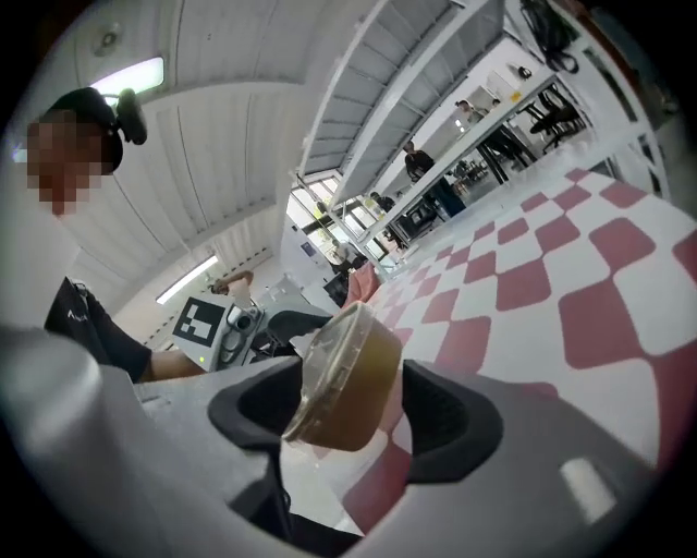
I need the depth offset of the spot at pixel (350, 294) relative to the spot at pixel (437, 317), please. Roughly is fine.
about 2.3 m
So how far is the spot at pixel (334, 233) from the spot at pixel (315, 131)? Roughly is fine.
about 5.3 m
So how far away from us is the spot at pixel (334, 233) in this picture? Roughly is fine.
about 6.3 m
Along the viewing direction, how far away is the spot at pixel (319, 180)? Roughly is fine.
about 6.6 m
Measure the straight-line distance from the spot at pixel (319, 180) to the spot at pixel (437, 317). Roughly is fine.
about 7.9 m
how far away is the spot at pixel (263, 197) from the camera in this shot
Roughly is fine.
about 2.8 m
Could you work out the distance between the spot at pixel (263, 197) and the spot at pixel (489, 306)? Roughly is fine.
about 3.6 m
